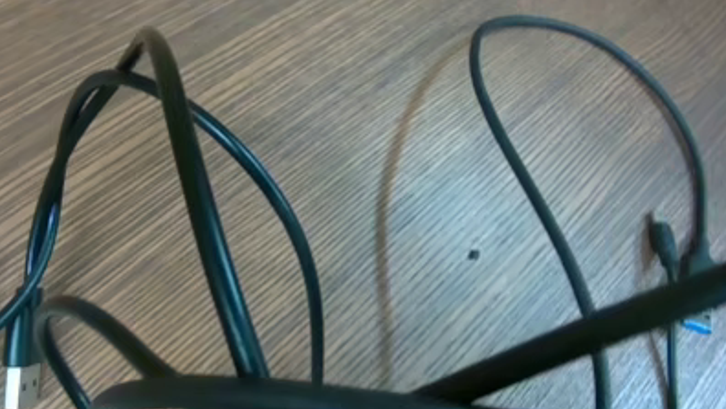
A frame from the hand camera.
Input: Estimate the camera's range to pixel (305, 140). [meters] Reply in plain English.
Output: The range from the camera to pixel (305, 140) is 0.233 meters.
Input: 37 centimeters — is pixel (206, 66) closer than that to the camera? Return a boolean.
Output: True
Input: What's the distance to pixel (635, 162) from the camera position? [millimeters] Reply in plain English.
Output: Pixel (635, 162) appears at a camera distance of 298 millimeters.
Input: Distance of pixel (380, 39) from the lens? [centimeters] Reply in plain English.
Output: Pixel (380, 39) sits 26.5 centimeters from the camera.
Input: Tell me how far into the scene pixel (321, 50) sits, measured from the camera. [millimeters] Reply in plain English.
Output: Pixel (321, 50) is at a depth of 252 millimeters.
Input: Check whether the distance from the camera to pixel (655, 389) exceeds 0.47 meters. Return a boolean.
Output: False
